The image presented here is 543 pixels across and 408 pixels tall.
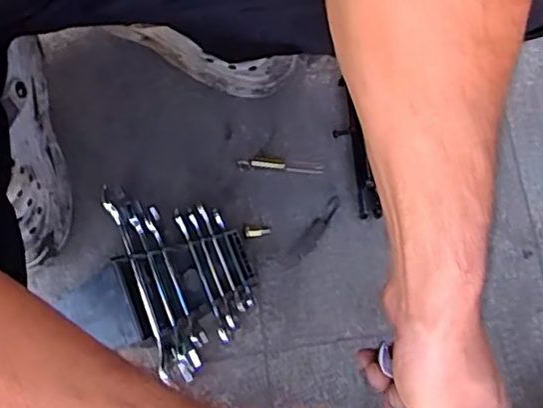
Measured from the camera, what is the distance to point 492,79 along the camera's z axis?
0.964 ft

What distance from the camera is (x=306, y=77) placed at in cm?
71.4

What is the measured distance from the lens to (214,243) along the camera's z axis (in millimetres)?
637

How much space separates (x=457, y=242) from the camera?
32.7 cm

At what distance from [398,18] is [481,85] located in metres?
0.051

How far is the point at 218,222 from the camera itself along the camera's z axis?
64.1 centimetres

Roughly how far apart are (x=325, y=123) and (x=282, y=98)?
5.8 cm

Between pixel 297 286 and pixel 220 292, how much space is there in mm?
85

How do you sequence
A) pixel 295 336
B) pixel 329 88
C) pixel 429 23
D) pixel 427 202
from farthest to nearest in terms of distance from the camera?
pixel 329 88
pixel 295 336
pixel 427 202
pixel 429 23

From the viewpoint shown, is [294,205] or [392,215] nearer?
[392,215]

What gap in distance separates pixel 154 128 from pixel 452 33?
498mm

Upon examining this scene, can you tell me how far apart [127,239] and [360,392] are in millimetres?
284

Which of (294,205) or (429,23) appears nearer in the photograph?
(429,23)

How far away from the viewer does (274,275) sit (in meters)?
0.656

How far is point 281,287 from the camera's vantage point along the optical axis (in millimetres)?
652

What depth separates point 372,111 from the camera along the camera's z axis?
319 millimetres

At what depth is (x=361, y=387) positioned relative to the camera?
0.622 metres

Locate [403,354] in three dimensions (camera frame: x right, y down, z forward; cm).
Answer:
(7.8, 8.9, 36.2)

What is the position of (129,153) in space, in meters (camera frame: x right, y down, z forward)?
(-0.161, -0.057, 0.705)

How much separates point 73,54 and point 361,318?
1.487 feet

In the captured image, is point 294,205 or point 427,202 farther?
point 294,205

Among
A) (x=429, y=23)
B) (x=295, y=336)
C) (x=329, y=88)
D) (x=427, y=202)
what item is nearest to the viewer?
(x=429, y=23)

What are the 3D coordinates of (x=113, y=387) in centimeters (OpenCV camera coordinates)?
(-7.3, 8.5, 28.9)
